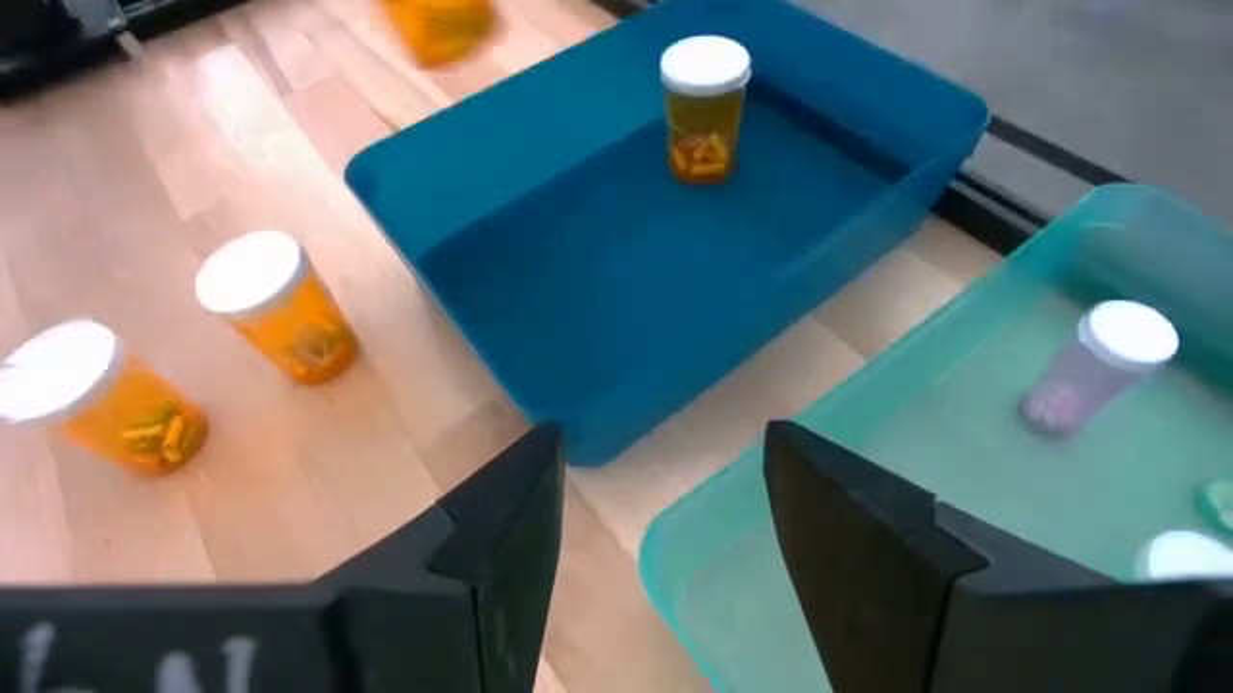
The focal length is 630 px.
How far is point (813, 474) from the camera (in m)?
0.087
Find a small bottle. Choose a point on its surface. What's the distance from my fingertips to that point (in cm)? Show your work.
Where the fingertips would meet: pixel (675, 454), depth ≈ 10.9 cm
Small bottle: pixel (1124, 345), depth ≈ 21.5 cm
Ahead = object depth − fingertip depth = 21.5 − 10.9 = 10.6 cm
Right of the fingertips ≈ 16.6 cm
Down from the fingertips ≈ -1.9 cm
Distance = √(ahead² + right² + down²) = √(10.6² + 16.6² + (-1.9)²) = 19.8 cm
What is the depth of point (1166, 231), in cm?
25.0
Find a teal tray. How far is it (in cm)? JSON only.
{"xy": [1089, 491], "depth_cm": 24.7}
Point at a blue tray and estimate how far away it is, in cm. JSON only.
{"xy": [613, 278], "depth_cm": 33.0}
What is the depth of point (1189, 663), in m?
0.038
